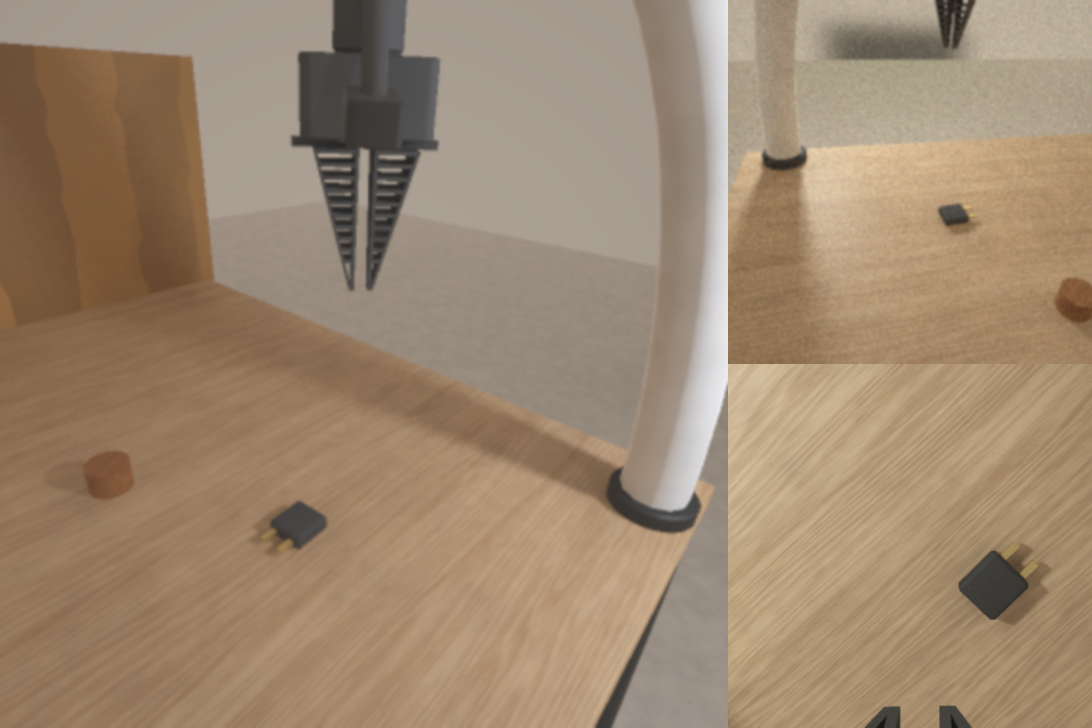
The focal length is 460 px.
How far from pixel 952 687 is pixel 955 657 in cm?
2.7

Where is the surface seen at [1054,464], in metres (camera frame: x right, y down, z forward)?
(0.114, -0.064, 0.355)

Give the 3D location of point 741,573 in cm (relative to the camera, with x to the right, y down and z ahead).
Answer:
(-13.4, 2.2, 38.4)

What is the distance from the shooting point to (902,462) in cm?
36.2

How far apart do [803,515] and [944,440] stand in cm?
12.6

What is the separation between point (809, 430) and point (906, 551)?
120mm

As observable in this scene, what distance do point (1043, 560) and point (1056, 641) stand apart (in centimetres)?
7.1

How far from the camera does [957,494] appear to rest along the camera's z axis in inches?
14.31

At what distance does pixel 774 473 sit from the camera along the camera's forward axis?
1.209 feet

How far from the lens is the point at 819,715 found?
15.84 inches

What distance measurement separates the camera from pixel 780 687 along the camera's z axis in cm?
39.9

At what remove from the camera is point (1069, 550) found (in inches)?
14.42

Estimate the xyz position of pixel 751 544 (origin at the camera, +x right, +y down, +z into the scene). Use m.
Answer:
(-0.125, -0.001, 0.379)

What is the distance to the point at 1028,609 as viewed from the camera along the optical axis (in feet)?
1.236

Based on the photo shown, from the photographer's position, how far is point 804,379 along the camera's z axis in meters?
0.355

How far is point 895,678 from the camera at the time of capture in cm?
39.3
